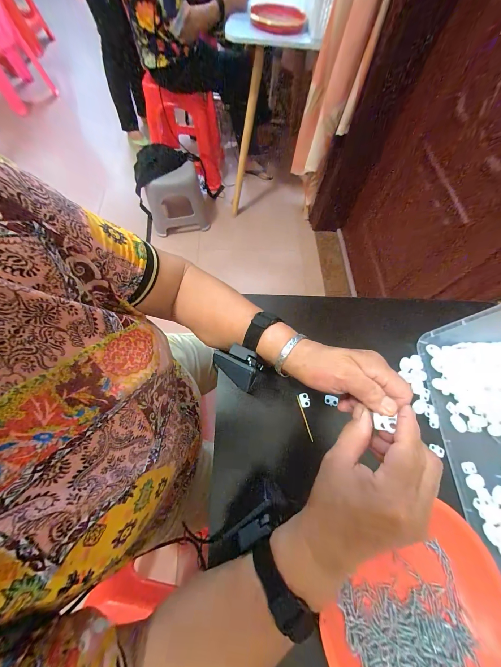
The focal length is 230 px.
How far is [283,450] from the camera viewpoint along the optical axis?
311 mm

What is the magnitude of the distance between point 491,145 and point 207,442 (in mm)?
1295

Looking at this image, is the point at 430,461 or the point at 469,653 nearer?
the point at 430,461

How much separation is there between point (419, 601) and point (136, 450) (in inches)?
13.30

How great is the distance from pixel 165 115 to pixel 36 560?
1.713 meters

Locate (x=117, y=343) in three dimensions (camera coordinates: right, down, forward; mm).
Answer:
(-133, 10, 238)

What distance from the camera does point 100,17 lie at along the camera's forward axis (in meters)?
1.191

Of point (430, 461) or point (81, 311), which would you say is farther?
point (81, 311)

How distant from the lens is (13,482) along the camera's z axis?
155 millimetres

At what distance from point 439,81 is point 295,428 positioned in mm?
1103

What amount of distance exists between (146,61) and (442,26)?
111.8 cm

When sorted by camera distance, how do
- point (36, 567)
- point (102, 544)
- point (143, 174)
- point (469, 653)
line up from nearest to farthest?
1. point (36, 567)
2. point (102, 544)
3. point (469, 653)
4. point (143, 174)

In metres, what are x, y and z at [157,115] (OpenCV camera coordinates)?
(-0.498, -1.177, 1.249)

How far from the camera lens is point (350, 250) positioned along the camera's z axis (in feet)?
4.853

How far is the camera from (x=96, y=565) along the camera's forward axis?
7.46 inches

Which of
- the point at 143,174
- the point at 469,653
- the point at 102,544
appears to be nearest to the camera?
the point at 102,544

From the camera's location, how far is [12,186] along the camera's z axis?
171 millimetres

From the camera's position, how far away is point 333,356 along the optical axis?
222 mm

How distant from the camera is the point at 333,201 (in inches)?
50.43

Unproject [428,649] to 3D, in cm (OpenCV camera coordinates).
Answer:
(17.8, 31.5, 23.1)

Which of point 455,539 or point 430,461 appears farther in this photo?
point 455,539

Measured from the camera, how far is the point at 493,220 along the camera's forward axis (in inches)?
36.74

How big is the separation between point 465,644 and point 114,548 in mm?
357
